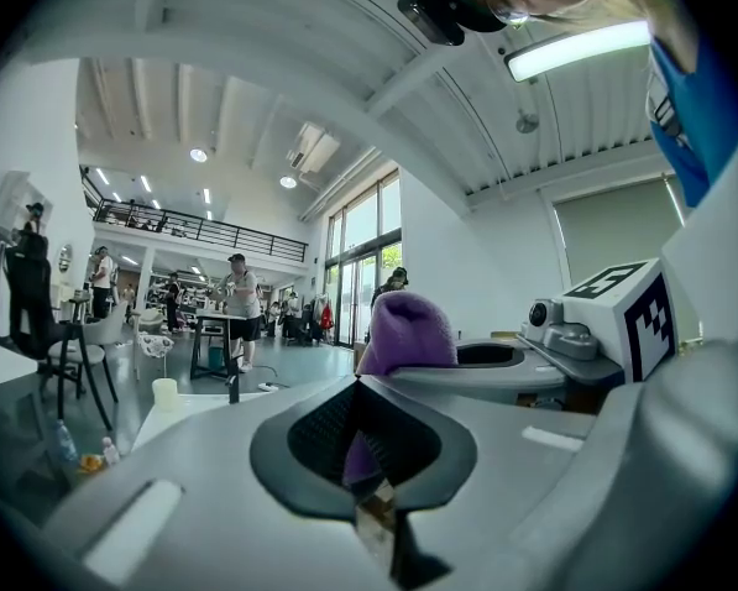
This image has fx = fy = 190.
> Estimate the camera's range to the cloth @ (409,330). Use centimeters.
12.3 centimeters
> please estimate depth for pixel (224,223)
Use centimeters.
484.4 centimeters
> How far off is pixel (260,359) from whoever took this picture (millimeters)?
3048 millimeters
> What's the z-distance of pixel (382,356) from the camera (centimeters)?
12.4 centimeters
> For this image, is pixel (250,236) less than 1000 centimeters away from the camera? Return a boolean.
true
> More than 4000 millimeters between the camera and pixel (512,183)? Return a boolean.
false
